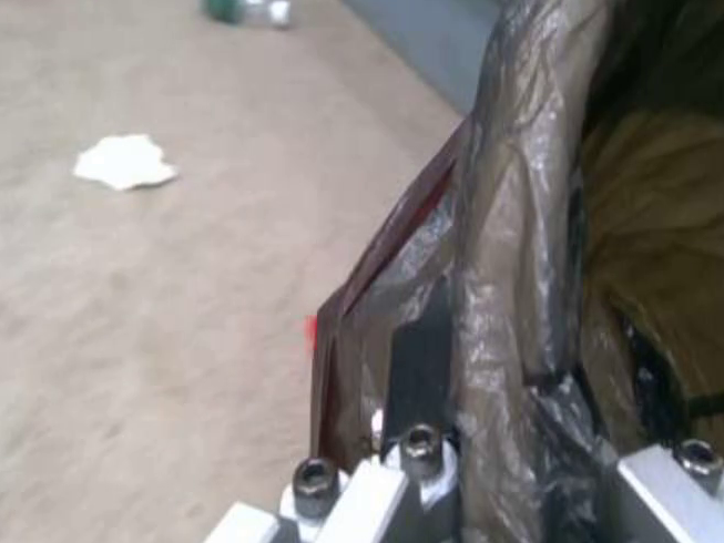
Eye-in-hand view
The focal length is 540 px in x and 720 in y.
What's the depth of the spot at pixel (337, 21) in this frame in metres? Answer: 0.954 m.
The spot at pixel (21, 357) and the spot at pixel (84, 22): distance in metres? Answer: 0.517 m.
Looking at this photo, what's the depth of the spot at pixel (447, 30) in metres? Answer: 0.777 m.
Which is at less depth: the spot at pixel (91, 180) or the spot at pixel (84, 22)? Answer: The spot at pixel (91, 180).
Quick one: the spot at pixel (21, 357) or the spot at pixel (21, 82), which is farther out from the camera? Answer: The spot at pixel (21, 82).
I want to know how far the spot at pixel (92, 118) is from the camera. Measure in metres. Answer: 0.742 m.
